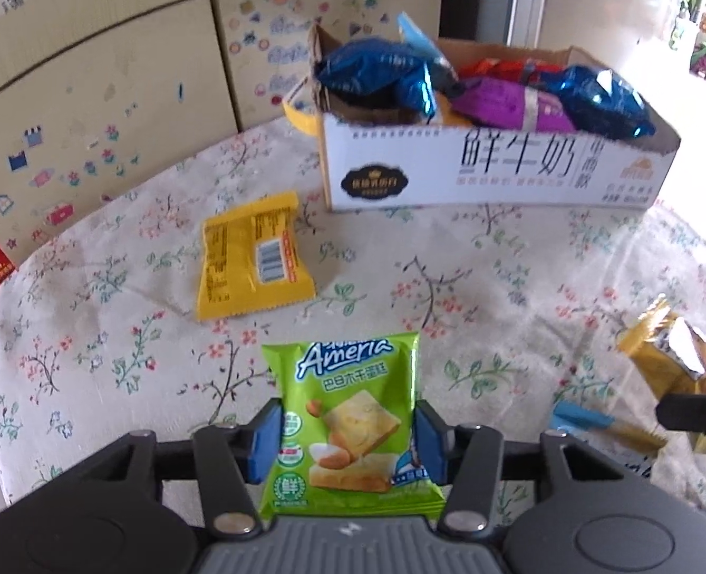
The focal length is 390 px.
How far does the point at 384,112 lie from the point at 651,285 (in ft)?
0.71

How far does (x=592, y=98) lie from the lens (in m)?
0.23

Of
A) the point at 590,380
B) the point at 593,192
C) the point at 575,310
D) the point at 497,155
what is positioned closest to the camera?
the point at 590,380

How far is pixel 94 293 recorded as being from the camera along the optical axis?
23.5 centimetres

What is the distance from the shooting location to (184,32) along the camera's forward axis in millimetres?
255

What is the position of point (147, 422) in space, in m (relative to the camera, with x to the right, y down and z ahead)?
(-0.107, 0.069, 0.175)

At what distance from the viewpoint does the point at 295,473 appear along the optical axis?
12.8 cm

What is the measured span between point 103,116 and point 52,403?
0.23 m

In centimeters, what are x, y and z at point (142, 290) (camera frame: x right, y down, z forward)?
(-13.8, 0.1, 23.1)

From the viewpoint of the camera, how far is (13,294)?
0.796 feet

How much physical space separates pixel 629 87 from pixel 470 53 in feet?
0.55

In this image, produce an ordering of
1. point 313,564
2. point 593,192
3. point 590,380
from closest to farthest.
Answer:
point 313,564 < point 590,380 < point 593,192

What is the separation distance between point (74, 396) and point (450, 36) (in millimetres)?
603

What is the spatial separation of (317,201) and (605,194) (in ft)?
0.73

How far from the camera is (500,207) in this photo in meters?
0.27

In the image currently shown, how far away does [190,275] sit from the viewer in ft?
0.78

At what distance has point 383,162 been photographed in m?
0.23

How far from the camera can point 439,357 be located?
195 millimetres

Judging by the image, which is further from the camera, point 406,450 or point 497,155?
point 497,155

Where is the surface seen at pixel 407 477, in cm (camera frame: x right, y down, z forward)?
(2.0, 6.8, 12.8)

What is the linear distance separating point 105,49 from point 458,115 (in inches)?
10.87

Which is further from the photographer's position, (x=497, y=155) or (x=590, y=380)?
(x=497, y=155)

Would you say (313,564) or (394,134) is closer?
(313,564)
